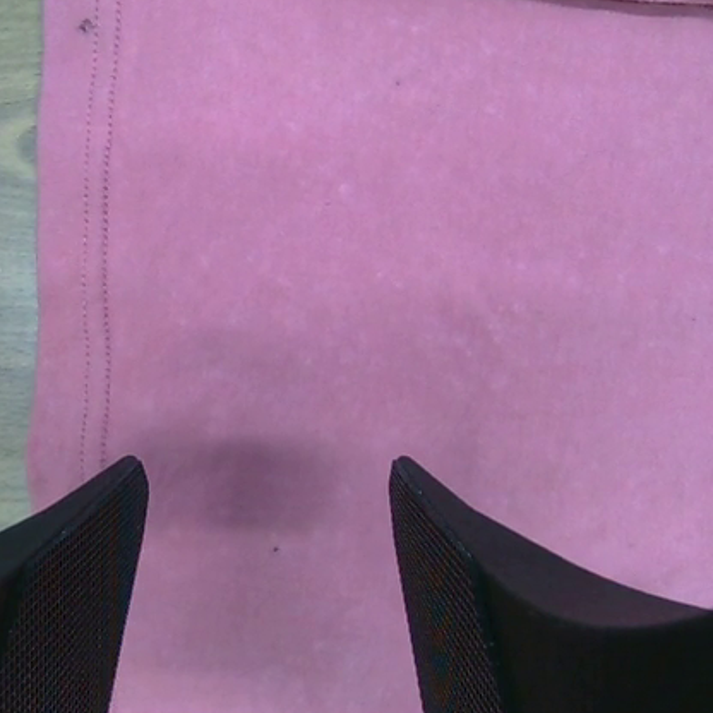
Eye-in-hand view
What forward distance along the tool axis separates the fingertips from the pink cloth near (499, 235)? Answer: ~7.4 cm
does the gripper need to shift left to line up with the pink cloth near (499, 235) Answer: No
